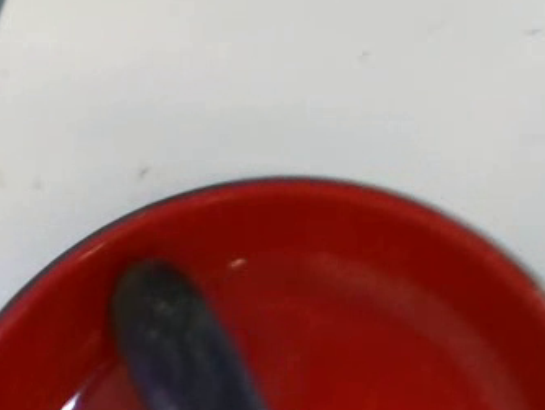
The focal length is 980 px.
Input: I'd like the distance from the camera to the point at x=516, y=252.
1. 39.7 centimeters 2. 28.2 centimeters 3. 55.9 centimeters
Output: 1
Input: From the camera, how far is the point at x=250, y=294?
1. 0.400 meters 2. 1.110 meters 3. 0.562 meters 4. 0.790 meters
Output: 1
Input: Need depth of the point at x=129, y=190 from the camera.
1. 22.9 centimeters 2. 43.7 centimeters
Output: 2
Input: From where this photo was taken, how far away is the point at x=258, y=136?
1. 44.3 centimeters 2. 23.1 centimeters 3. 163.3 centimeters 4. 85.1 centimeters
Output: 1
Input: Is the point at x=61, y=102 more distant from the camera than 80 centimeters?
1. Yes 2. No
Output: 2
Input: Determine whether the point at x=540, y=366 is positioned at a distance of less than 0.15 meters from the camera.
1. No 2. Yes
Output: 1
